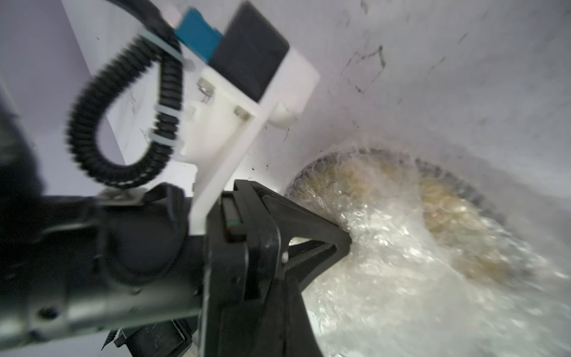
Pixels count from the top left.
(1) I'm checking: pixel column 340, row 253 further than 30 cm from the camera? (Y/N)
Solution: N
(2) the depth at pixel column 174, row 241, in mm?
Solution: Pixel column 174, row 241 lies at roughly 89 mm from the camera.
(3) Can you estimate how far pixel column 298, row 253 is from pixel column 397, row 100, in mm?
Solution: A straight line from pixel column 397, row 100 to pixel column 298, row 253 would be 108 mm long.
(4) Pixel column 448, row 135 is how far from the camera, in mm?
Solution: Along the camera's viewing axis, pixel column 448, row 135 is 110 mm out.
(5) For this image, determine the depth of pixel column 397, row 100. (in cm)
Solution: Pixel column 397, row 100 lies at roughly 11.9 cm from the camera.
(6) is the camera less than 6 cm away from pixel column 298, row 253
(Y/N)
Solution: N
